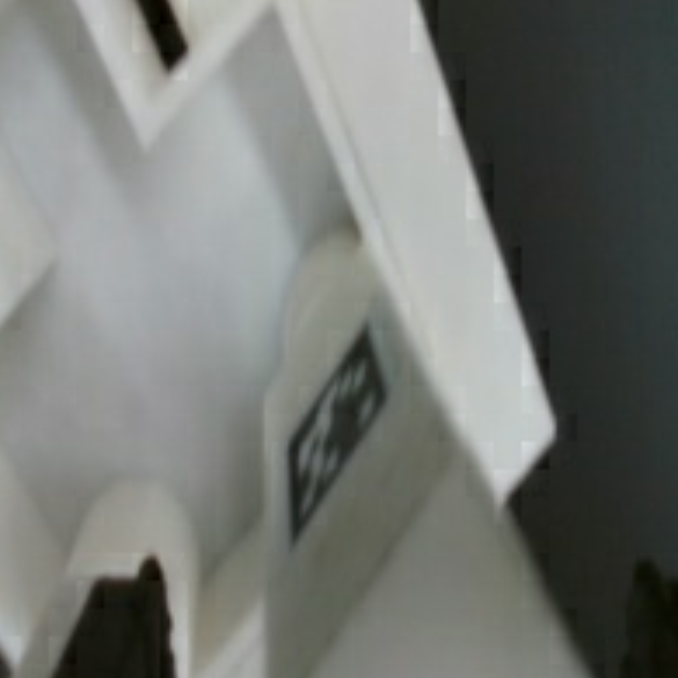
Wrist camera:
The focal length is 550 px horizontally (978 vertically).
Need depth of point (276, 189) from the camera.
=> Around 143 mm
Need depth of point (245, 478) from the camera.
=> Around 156 mm
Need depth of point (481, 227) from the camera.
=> Around 126 mm
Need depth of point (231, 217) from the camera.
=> Around 143 mm
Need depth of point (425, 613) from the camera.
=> Around 68 mm
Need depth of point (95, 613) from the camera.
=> Around 75 mm
